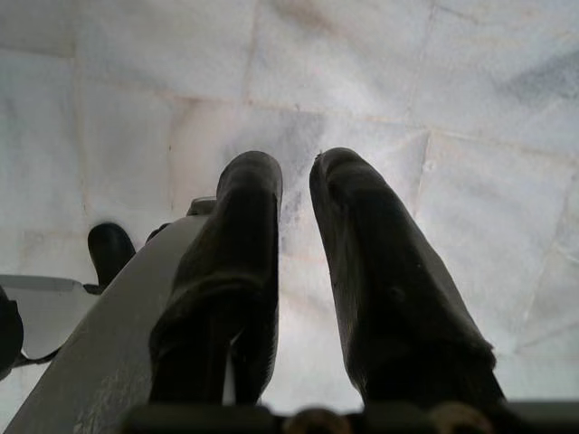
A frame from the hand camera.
Q: How far away does the spot at (559, 39) sit from the point where this was shot?
A: The camera sees the spot at (559, 39) at a depth of 0.61 metres.
Q: What distance separates the spot at (109, 41) from the camera?
A: The z-distance from the camera to the spot at (109, 41) is 0.58 metres.
Q: camera to the spot at (388, 61) distance pls
A: In this image, the depth of the spot at (388, 61) is roughly 0.60 metres.
Q: How far back from the lens is the spot at (293, 361)?
A: The range from the camera to the spot at (293, 361) is 0.66 metres.
Q: Which is further off, the spot at (21, 334) or the spot at (31, 60)?
A: Ranking the spot at (21, 334) and the spot at (31, 60) by depth, the farther comes out as the spot at (31, 60).
Q: Would the spot at (128, 16) be more than 0.37 metres from the camera in this shot?
A: Yes
Q: distance from the spot at (21, 334) to the spot at (388, 61)?
A: Between the spot at (21, 334) and the spot at (388, 61), the distance is 0.62 metres.
